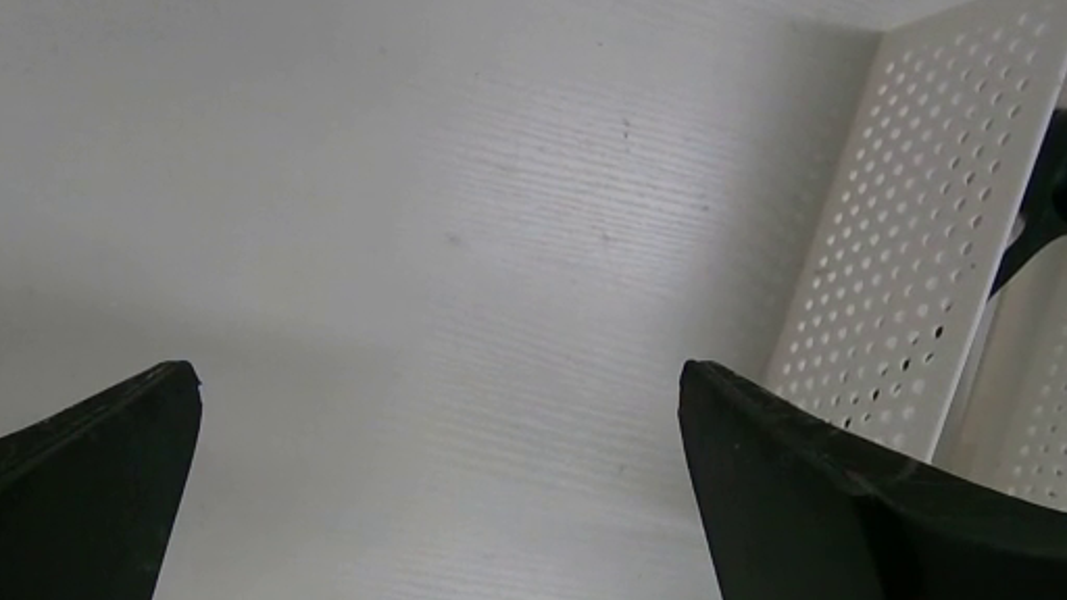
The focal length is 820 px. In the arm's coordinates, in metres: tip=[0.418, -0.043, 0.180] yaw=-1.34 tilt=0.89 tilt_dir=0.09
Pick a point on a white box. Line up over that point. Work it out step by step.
White box: at (928, 240)
Spot straight below the gripper: (379, 328)
Gap right in the picture ≈ 0.180 m
Gap up in the picture ≈ 0.030 m
Picture right, in the arm's axes = (cos(yaw), sin(yaw)) = (cos(-1.34), sin(-1.34)) = (0.229, -0.973)
Picture up, in the arm's axes = (-sin(yaw), cos(yaw)) = (0.973, 0.229)
Move = gap right × picture right + gap up × picture up = 0.180 × (0.229, -0.973) + 0.030 × (0.973, 0.229) = (0.070, -0.168) m
New position = tip + move = (0.418, -0.043) + (0.070, -0.168) = (0.488, -0.211) m
Distance to move = √(0.070² + (-0.168)²) = 0.182 m
Lined up to begin with (within 0.02 m)? 0.182 ≥ 0.02, so no
